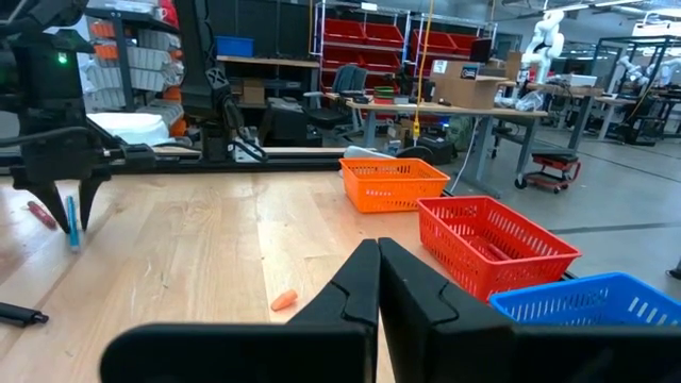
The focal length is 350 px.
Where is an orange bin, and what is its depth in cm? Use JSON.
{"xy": [388, 182], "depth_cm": 50.2}
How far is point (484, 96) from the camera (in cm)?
269.0
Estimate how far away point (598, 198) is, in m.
3.211
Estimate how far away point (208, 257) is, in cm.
37.9
